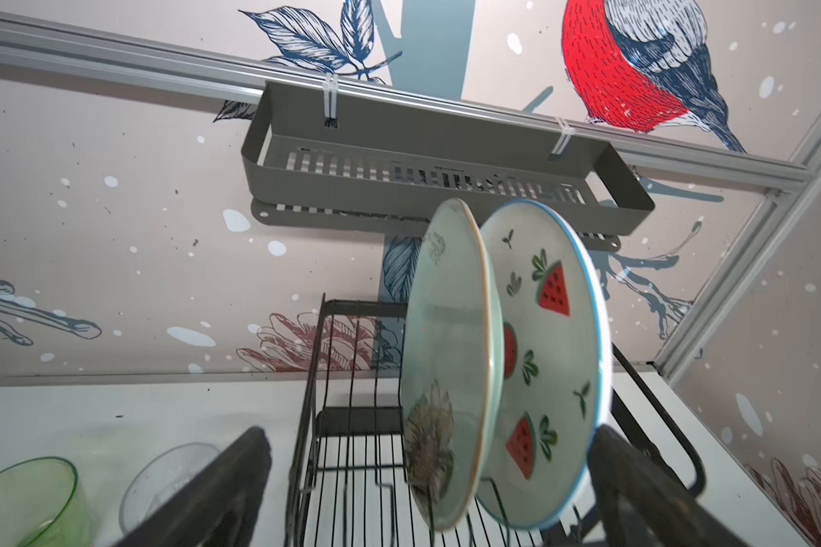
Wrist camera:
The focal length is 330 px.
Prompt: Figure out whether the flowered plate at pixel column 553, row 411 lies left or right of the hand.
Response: Right.

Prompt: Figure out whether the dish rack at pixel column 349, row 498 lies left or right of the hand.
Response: Left.

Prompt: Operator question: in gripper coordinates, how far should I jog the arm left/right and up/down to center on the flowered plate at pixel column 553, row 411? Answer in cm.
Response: Right: 7.5 cm; down: 7.6 cm.

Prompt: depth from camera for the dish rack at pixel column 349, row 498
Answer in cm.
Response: 39.1 cm.

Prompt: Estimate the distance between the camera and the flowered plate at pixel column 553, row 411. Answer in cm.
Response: 19.1 cm.

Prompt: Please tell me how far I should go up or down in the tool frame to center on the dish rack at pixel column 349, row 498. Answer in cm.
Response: Down: 33.4 cm.

